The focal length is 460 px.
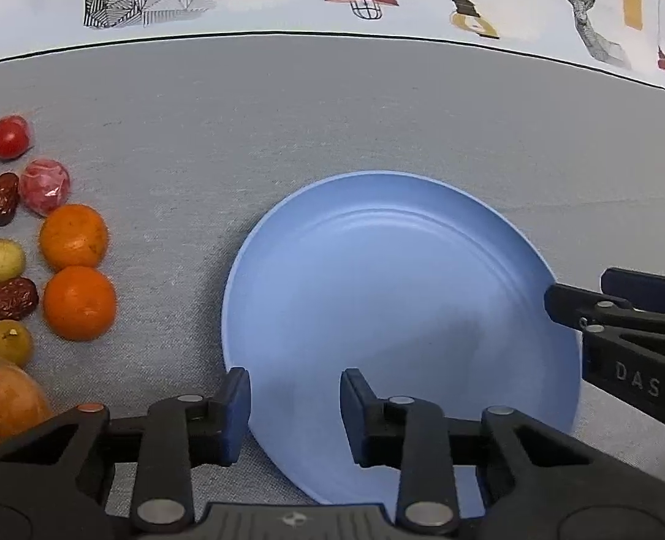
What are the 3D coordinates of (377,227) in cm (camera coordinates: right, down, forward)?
(2.7, -2.5, 26.8)

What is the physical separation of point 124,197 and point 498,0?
1.639 feet

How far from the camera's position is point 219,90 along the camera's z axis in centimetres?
31.1

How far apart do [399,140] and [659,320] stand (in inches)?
9.02

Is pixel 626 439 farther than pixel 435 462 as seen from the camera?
Yes

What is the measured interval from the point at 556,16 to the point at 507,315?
49.5cm

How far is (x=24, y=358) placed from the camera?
0.574 feet

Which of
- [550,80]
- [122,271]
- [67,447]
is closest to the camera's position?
[67,447]

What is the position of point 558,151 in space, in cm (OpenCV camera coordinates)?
(20.7, -10.7, 36.9)

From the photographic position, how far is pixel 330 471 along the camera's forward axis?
0.629 ft

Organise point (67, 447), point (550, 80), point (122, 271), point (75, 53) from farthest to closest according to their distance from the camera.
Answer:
1. point (550, 80)
2. point (75, 53)
3. point (122, 271)
4. point (67, 447)

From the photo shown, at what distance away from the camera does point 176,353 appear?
0.687 ft

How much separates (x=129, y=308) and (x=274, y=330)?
7.6cm

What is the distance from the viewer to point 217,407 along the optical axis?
0.337 ft

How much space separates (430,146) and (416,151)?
0.049ft

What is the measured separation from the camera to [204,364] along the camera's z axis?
210 millimetres

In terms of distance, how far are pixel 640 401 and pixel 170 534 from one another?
0.146m

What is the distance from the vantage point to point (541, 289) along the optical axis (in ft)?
0.852

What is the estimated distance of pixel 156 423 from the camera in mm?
86

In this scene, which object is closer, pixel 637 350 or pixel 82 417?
pixel 82 417

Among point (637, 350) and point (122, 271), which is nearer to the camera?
point (637, 350)

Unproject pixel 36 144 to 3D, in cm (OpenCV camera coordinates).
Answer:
(-19.7, -8.5, 25.1)

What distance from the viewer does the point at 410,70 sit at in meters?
0.376
